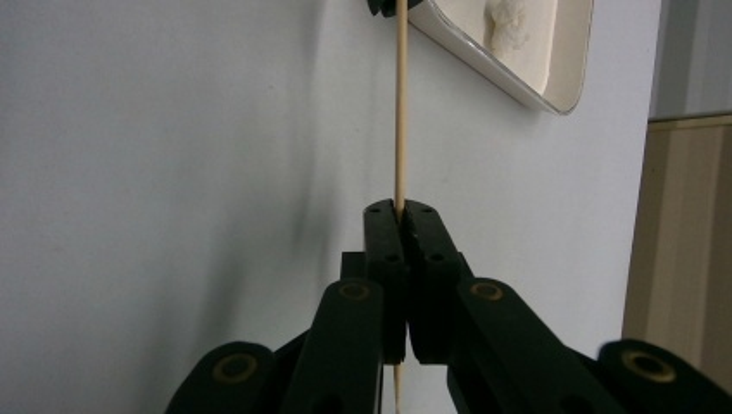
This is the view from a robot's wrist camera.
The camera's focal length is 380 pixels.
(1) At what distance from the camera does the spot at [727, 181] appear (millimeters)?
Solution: Looks like 886 millimeters.
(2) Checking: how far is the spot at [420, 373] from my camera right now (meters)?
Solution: Looks like 0.155 meters.
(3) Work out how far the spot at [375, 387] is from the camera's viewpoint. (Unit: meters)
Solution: Depth: 0.048 meters.
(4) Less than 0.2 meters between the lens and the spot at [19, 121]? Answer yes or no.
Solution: yes
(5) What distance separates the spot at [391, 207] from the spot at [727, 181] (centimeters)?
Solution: Roughly 116.7 centimeters in a straight line.
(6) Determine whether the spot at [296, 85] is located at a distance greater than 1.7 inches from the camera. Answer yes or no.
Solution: yes
